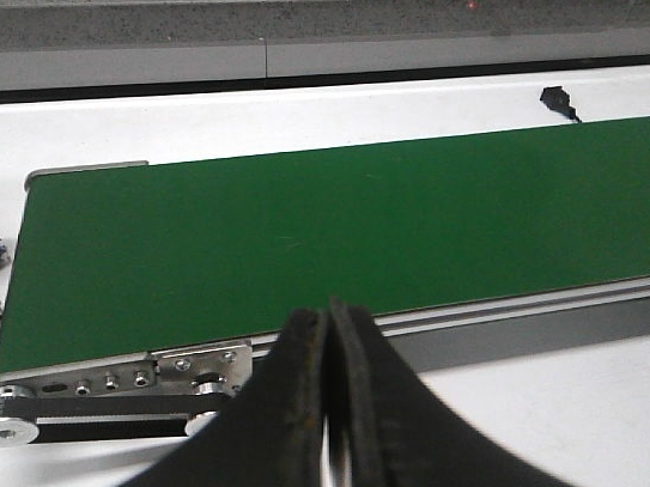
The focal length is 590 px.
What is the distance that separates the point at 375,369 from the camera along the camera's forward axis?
0.087 meters

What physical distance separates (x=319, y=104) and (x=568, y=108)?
0.253 meters

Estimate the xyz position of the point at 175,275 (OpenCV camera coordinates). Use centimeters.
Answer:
(-8.8, 1.9, 35.0)

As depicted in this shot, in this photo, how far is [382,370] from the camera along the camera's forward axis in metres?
0.087

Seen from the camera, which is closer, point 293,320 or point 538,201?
point 293,320

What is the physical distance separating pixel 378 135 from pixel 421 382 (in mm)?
493

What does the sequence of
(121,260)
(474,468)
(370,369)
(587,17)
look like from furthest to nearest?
(587,17) → (121,260) → (370,369) → (474,468)

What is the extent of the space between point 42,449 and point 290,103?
371mm

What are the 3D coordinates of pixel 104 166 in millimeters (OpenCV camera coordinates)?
(-151, -53, 405)

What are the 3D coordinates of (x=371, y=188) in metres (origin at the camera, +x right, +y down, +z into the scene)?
(0.033, -0.039, 0.410)

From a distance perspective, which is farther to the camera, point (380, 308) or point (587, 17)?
point (587, 17)

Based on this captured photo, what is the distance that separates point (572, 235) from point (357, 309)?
0.323 m

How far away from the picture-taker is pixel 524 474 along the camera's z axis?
62 mm

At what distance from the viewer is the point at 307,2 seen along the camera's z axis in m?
0.537

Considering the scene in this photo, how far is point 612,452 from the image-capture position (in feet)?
1.219

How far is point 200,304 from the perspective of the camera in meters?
0.337

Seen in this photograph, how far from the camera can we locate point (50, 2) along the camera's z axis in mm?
498

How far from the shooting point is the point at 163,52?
54.8 centimetres

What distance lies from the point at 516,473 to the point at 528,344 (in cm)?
35.9

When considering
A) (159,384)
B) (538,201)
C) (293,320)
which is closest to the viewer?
(293,320)

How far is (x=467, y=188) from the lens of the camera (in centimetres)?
41.6

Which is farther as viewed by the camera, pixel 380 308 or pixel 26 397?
pixel 380 308

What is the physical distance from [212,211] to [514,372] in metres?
0.228
